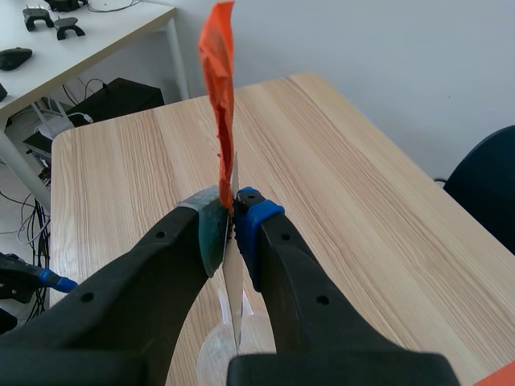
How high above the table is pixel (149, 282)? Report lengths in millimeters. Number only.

333

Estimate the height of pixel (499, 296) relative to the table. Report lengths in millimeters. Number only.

0

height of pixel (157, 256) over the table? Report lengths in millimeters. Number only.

334

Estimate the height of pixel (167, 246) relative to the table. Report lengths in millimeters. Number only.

332

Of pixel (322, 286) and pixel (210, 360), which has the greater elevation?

pixel (322, 286)

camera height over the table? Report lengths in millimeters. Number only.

404

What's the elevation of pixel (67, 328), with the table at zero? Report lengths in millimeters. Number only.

346

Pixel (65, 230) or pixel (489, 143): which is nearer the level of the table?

pixel (65, 230)

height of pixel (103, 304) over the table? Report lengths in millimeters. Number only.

343

